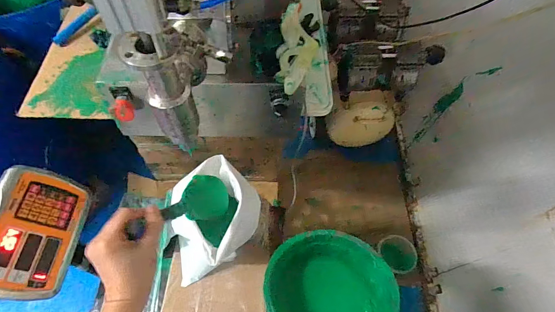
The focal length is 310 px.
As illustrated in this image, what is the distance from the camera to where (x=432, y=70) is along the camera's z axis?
4.057ft

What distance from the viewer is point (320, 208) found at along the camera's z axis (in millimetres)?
1394

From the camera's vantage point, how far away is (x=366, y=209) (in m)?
1.37

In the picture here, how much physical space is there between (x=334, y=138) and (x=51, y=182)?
3.488ft

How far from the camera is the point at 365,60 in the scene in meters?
1.11

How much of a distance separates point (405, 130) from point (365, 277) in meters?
1.07

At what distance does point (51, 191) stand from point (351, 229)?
111.5 cm

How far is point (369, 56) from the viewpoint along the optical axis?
110.6 cm

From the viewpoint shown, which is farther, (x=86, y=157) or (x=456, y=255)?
(x=456, y=255)

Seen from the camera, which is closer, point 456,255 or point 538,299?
point 538,299

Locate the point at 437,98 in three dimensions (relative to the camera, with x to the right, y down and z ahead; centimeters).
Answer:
(59.6, -21.4, 124.3)

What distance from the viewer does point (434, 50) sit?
110.4 cm

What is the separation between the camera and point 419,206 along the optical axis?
1331 millimetres

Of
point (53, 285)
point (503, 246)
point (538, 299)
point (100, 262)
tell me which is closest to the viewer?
point (100, 262)

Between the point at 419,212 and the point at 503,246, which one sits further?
the point at 419,212

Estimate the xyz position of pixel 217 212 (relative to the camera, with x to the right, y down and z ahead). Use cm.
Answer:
(-11.1, 10.4, 56.1)

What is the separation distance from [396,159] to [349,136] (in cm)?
25.0

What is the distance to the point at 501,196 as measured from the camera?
947mm

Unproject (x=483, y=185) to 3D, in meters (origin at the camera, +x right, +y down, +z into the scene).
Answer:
(0.634, 0.094, 1.024)

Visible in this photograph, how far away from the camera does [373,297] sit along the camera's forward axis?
49.7cm

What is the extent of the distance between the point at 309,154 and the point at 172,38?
1187 millimetres

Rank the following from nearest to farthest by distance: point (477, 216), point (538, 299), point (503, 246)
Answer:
point (538, 299)
point (503, 246)
point (477, 216)

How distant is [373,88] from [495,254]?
2.106ft
